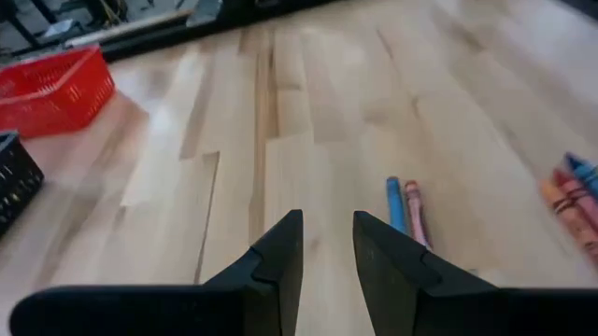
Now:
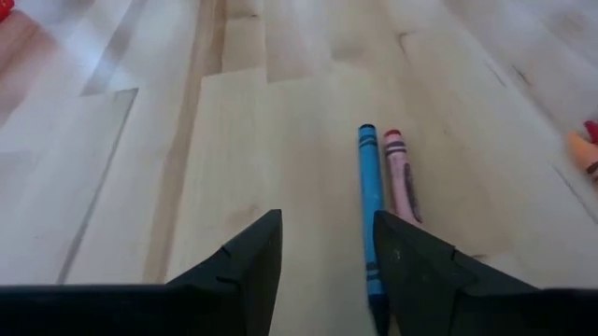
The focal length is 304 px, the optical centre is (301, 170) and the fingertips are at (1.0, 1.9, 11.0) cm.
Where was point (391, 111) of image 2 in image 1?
[409, 165]
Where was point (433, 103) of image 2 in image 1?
[441, 157]
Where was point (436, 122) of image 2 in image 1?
[444, 173]
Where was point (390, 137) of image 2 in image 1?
[409, 186]
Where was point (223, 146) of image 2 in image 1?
[289, 196]
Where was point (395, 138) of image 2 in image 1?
[413, 187]
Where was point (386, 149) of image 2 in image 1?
[406, 196]
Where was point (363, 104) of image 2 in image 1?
[388, 159]
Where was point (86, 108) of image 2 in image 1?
[184, 170]
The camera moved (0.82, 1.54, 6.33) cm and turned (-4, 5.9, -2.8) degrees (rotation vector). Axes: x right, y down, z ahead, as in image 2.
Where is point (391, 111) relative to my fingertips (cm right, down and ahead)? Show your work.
In image 1: (409, 165)
Lens distortion: small
With the camera's turn undone = (409, 165) rotated by (4, -5.9, 2.8) degrees = (376, 149)
Shift in y = 149 - 111 = 38 px
Pixels from centre = 149 - 170 = -21 px
Depth = (focal length * move down - pixels from centre * move ahead) / shift = (304 * 1.54 - (-21) * 6.33) / 38 = (468.16 - (-132.93)) / 38 = 601.09 / 38 = 15.8 cm
Right of the camera = (x - centre x) * depth / focal length = (391 - 301) * 15.8 / 304 = 4.7 cm
Down from the camera = (y - centre y) * depth / focal length = (111 - 170) * 15.8 / 304 = -3.1 cm
Offset = (right, down, depth) - fingertips = (4.7, -3.1, 15.8) - (1.0, 1.9, 11.0) = (3.7, -5.0, 4.8) cm
Would closing now pinch that exact spot? no
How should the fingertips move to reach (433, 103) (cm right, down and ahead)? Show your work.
In image 1: (441, 157)
Lens distortion: small
With the camera's turn undone = (441, 157) rotated by (4, -5.9, 2.8) degrees = (406, 142)
Shift in y = 142 - 103 = 39 px
Pixels from centre = 142 - 170 = -28 px
Depth = (focal length * move down - pixels from centre * move ahead) / shift = (304 * 1.54 - (-28) * 6.33) / 39 = (468.16 - (-177.24)) / 39 = 645.4 / 39 = 16.5 cm
Right of the camera = (x - centre x) * depth / focal length = (433 - 301) * 16.5 / 304 = 7.2 cm
Down from the camera = (y - centre y) * depth / focal length = (103 - 170) * 16.5 / 304 = -3.6 cm
Offset = (right, down, depth) - fingertips = (7.2, -3.6, 16.5) - (1.0, 1.9, 11.0) = (6.2, -5.5, 5.5) cm
Would closing now pinch that exact spot? no
